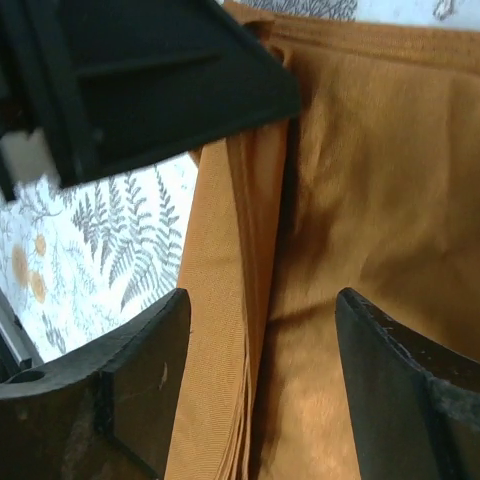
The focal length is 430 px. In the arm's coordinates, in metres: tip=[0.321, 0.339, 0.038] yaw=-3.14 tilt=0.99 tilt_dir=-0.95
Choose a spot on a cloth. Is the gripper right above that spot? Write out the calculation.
Cloth: pixel (470, 175)
Going straight down, the gripper lands at: (307, 285)
Gap right in the picture: about 0.058 m
Gap up in the picture: about 0.041 m
Picture right, in the arm's axes = (cos(yaw), sin(yaw)) = (cos(-3.14), sin(-3.14)) = (-1.000, -0.002)
Picture up, in the arm's axes = (-sin(yaw), cos(yaw)) = (0.002, -1.000)
Move = gap right * picture right + gap up * picture up = 0.058 * (-1.000, -0.002) + 0.041 * (0.002, -1.000) = (-0.058, -0.041) m
Target = tip + move = (0.321, 0.339) + (-0.058, -0.041) = (0.263, 0.298) m
Distance to move = sqrt((-0.058)^2 + (-0.041)^2) = 0.071 m
Lined up (within 0.02 m)? 0.071 >= 0.02, so no
